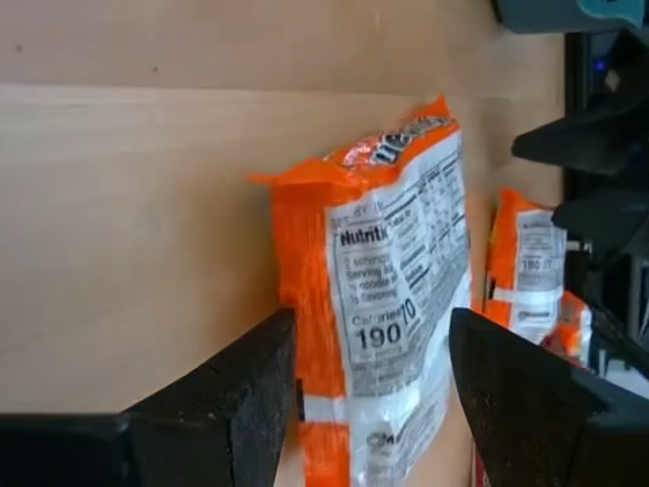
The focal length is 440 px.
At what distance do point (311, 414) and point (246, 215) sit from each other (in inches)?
2.33

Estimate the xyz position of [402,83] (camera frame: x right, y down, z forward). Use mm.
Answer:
(36, -74, 202)

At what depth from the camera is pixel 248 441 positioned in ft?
0.22

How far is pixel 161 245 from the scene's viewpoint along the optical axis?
4.21 inches

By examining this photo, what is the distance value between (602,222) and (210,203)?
0.17 metres

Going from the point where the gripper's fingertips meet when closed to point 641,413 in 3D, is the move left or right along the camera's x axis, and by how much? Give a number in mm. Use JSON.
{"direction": "right", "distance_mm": 31}

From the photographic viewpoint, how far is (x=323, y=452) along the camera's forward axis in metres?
0.12

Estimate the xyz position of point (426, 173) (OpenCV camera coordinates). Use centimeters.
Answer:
(3.5, -2.4, 14.9)

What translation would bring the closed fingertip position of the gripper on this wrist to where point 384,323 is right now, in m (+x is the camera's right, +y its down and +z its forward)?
(0.005, 0.002, 0.010)

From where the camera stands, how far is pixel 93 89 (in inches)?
3.66

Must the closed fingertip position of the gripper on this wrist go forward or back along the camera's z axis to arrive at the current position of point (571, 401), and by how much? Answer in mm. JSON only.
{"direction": "back", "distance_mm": 48}

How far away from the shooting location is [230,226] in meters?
0.12

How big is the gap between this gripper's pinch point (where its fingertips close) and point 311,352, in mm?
20

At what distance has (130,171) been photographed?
10.0cm

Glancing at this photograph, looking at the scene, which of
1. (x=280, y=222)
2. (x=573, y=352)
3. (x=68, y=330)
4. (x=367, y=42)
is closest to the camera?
(x=68, y=330)

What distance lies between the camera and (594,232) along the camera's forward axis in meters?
0.20

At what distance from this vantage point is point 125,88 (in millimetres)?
98

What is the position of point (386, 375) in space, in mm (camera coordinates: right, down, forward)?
(17, 36, 120)

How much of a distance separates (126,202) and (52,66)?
3.0 cm

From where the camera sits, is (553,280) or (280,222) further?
(553,280)

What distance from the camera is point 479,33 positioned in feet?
0.92

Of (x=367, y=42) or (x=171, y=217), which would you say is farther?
(x=367, y=42)

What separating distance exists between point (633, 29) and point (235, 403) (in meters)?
0.30

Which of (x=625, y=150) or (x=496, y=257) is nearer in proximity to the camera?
(x=625, y=150)

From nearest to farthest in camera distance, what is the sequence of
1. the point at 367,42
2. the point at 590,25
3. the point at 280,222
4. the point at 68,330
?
the point at 68,330 < the point at 280,222 < the point at 367,42 < the point at 590,25

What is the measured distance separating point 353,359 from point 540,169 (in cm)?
38.7

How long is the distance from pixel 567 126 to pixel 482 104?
0.08 m
